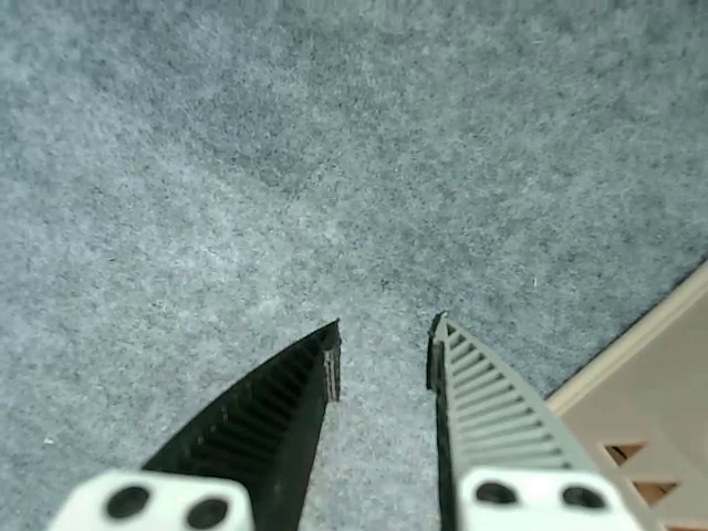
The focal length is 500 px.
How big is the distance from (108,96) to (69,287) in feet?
0.20

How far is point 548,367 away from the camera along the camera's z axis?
16.5 centimetres

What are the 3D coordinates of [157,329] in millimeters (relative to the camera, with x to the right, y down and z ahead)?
(-63, 20, 161)

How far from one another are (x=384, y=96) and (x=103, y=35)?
0.08 meters

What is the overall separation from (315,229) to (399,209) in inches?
1.03

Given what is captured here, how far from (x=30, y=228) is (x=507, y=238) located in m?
0.14

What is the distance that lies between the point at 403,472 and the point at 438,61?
0.444 ft

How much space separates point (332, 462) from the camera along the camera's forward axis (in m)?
0.18

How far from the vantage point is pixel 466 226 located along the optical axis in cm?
15.1

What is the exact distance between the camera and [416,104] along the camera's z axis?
0.465 ft

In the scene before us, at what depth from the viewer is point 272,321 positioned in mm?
160

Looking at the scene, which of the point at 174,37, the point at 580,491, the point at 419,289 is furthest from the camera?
the point at 419,289

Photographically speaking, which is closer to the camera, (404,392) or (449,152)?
(449,152)

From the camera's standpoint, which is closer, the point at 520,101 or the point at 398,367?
the point at 520,101

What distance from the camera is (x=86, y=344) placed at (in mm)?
163

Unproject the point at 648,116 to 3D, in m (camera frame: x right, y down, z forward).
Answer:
(0.084, -0.043, 0.143)

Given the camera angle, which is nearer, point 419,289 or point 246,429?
point 246,429

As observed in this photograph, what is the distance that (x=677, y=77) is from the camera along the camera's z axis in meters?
0.14

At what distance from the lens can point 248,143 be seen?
0.14 meters

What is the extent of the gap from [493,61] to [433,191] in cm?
3.9

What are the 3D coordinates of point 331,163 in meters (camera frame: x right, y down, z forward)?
(-0.007, -0.030, 0.146)

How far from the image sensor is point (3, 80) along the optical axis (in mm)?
139

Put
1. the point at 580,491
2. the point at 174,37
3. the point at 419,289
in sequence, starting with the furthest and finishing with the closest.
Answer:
the point at 419,289, the point at 174,37, the point at 580,491
